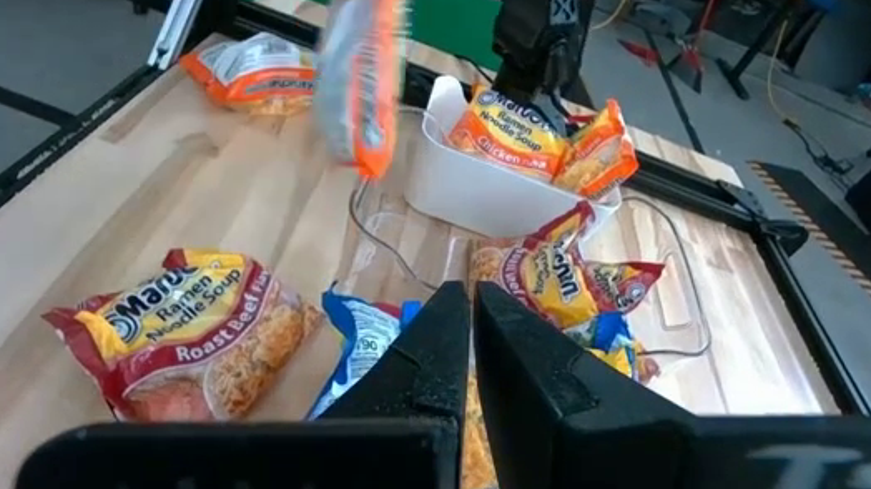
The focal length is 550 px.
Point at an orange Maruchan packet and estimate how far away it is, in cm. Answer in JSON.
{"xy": [504, 132], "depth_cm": 50.9}
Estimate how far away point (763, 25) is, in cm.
437.6
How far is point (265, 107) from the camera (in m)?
0.537
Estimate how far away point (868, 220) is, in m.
3.156
